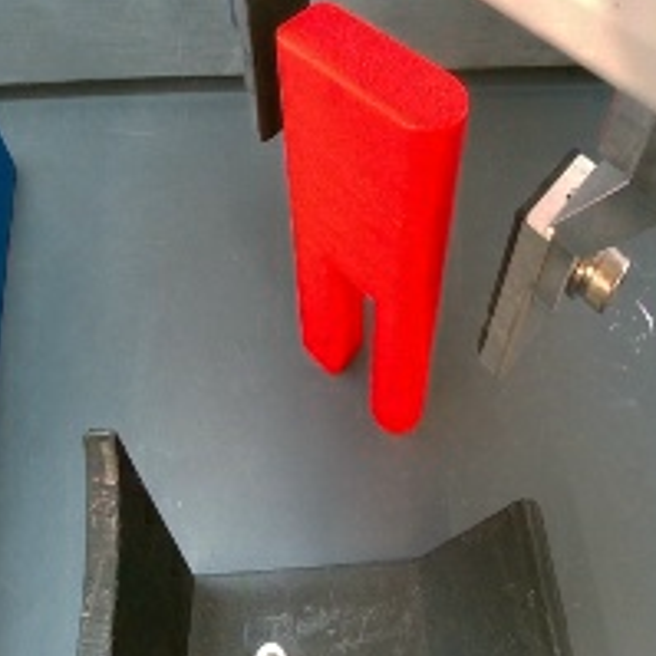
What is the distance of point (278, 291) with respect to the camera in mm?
223

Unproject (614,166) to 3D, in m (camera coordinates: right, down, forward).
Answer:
(0.051, -0.021, 0.089)

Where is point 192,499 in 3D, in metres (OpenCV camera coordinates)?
(-0.047, 0.044, 0.180)

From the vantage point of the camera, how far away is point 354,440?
0.189m

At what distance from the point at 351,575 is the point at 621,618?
3.32 inches

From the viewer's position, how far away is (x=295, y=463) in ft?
0.609

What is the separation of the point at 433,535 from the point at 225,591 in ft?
0.223

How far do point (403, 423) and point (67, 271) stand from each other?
0.157 meters

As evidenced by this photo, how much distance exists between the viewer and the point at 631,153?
8.5 cm

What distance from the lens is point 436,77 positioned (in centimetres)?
12.0

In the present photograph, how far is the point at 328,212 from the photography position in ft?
0.486

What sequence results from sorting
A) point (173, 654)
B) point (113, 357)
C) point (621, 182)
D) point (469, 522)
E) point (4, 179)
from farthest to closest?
point (4, 179) > point (113, 357) > point (469, 522) > point (173, 654) > point (621, 182)

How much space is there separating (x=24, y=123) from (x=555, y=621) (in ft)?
1.008

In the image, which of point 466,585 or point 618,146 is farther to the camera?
point 466,585

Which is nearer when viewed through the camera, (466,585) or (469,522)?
(466,585)

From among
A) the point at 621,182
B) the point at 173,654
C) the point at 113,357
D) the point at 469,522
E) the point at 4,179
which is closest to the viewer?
the point at 621,182

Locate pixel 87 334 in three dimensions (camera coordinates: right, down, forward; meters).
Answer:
(-0.099, 0.002, 0.216)

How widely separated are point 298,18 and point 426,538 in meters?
0.126

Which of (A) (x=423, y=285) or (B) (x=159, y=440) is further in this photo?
(B) (x=159, y=440)

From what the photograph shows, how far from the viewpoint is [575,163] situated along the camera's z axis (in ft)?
0.323

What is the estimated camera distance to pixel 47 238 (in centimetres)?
24.2

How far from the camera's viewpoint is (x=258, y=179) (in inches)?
10.14

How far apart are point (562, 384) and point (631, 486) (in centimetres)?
3.6
